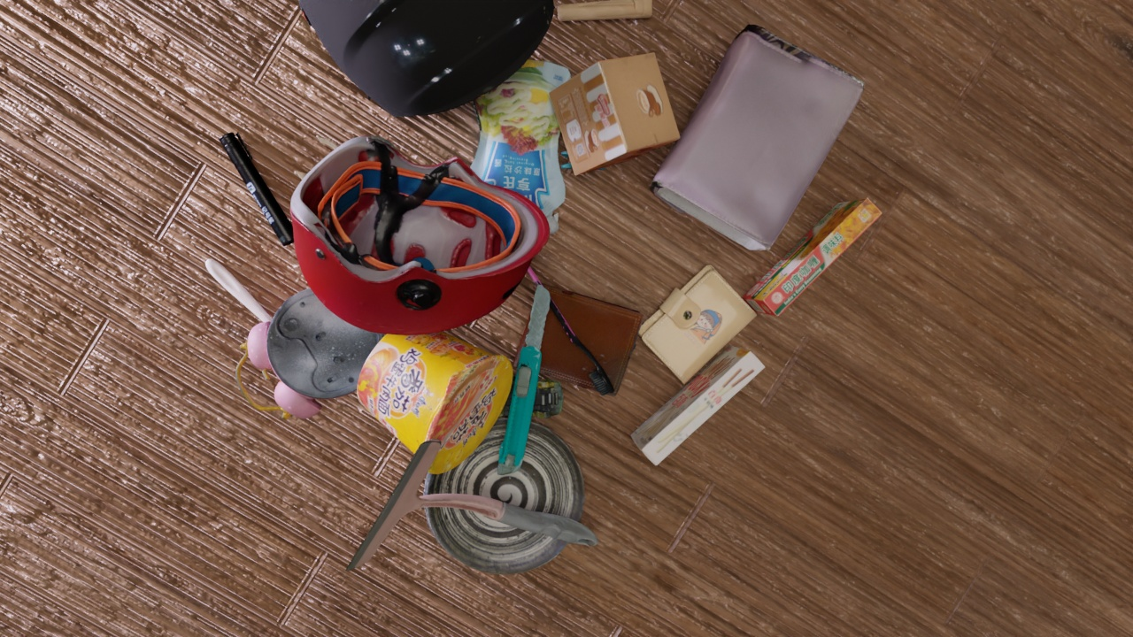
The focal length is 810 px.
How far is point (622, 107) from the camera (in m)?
0.805
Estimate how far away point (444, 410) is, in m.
0.782
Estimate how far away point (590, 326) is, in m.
0.885
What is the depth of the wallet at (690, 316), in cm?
91.2
